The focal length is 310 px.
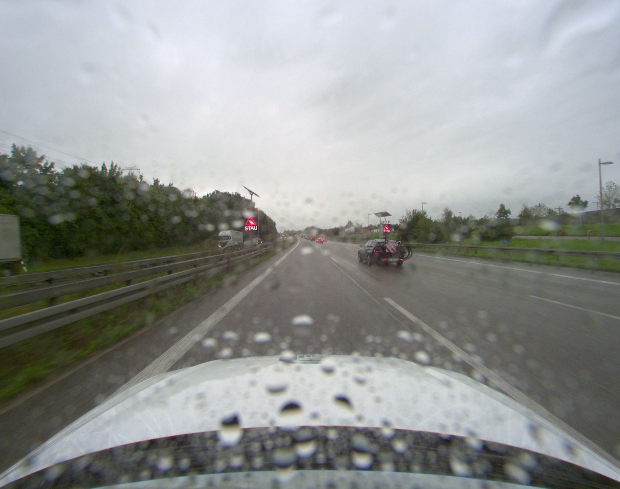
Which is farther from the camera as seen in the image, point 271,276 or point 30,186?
point 30,186

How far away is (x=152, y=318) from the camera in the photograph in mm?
5667

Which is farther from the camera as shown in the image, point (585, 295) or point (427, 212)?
point (427, 212)

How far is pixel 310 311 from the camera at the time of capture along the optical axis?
6.72m

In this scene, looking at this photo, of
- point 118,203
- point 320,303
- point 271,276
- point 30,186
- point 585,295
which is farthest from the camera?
point 118,203

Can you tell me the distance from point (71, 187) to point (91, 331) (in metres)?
44.4

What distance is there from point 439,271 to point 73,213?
40317 mm

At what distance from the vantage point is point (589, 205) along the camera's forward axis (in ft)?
144

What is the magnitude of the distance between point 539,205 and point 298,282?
78.4m

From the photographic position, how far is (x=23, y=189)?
3266cm

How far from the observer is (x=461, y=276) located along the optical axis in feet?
40.2

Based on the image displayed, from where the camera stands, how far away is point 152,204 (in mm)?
55499

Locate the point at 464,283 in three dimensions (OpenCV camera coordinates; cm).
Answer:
(500, 125, 1033)

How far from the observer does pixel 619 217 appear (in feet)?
153

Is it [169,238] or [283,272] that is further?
[169,238]

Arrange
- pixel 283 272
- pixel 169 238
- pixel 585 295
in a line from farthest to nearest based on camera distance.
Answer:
1. pixel 169 238
2. pixel 283 272
3. pixel 585 295

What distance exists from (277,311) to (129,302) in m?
2.86

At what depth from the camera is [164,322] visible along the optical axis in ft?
19.2

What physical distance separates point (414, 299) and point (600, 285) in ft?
21.1

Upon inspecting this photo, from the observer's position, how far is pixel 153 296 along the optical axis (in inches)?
282

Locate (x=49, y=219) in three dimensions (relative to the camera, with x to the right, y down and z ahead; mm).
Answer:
(-26538, -2542, 30907)

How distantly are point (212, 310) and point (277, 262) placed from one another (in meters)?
13.5

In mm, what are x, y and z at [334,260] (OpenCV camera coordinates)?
(1734, 1086, 22035)
